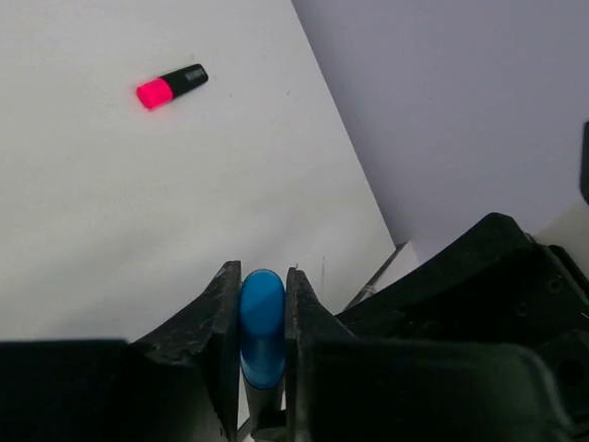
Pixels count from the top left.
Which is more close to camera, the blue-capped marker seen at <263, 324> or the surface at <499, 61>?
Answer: Between the blue-capped marker seen at <263, 324> and the surface at <499, 61>, the one closer to the camera is the blue-capped marker seen at <263, 324>.
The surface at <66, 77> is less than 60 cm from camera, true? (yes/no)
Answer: yes
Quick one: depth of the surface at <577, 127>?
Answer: In camera coordinates, the surface at <577, 127> has a depth of 59.0 cm.
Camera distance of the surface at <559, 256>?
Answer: The distance from the camera to the surface at <559, 256> is 15.2 cm.
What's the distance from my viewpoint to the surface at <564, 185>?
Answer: The surface at <564, 185> has a depth from the camera of 62.5 cm.
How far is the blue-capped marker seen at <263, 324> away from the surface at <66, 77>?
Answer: Measured point to point, the blue-capped marker seen at <263, 324> and the surface at <66, 77> are 36.4 cm apart.
